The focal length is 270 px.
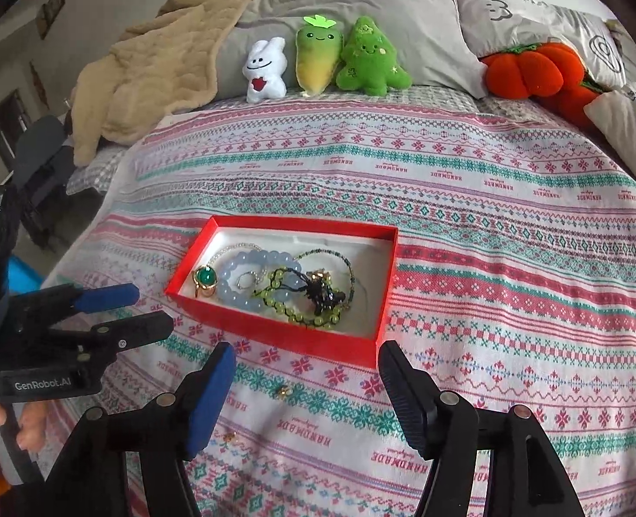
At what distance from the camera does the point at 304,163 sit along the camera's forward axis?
363 millimetres

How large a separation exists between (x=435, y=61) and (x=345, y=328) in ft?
2.204

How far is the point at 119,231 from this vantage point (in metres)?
0.354

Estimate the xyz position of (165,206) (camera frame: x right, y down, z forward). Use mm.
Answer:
(-237, -85, 367)

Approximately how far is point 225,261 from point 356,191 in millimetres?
170

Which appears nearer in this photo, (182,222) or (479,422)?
(479,422)

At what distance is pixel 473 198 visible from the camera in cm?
27.5

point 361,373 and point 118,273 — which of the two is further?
point 118,273

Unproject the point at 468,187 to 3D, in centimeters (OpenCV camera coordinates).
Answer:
(18.4, -8.9, 28.4)

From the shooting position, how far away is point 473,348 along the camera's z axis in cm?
16.9

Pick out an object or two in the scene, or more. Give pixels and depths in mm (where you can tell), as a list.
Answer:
- beige blanket [149,61]
- patterned bedspread [458,197]: 281 mm

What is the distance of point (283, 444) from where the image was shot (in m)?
0.156

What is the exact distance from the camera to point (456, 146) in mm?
309

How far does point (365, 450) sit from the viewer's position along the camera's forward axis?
0.474ft

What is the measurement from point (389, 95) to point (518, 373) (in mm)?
568

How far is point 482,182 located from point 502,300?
0.168 m

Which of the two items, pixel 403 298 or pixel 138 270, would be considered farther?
pixel 138 270

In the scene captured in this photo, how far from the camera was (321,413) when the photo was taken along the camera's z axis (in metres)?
0.167
